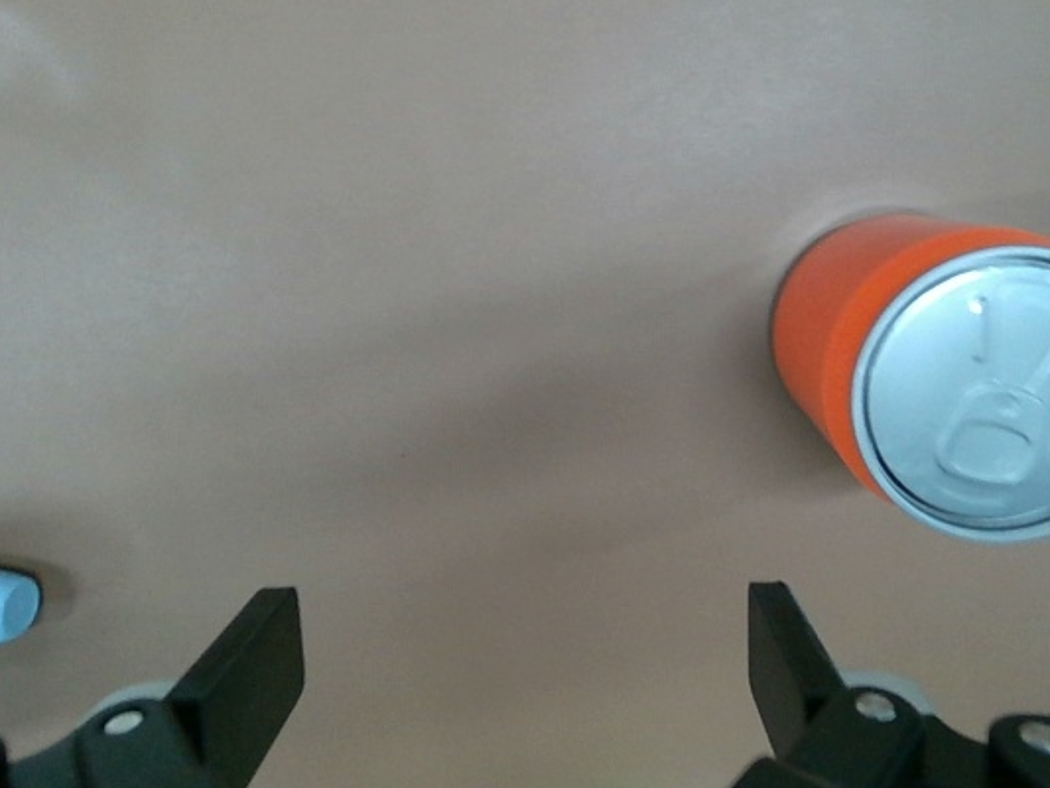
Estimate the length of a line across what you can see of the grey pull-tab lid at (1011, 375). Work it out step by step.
Actual size ≈ 16.5 cm
Endpoints: (1011, 247), (1011, 538)
Size in the image = 538 - 247 = 291 px
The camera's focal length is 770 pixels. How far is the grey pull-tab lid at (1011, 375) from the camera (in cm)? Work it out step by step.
Distance = focal length * actual size / size in the image = 770 * 16.5 / 291 = 43.7 cm
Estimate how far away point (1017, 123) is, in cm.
57.6
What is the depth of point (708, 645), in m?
0.676
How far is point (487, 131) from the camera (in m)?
0.609
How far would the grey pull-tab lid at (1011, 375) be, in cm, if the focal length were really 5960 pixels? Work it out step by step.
Distance = focal length * actual size / size in the image = 5960 * 16.5 / 291 = 337.9 cm
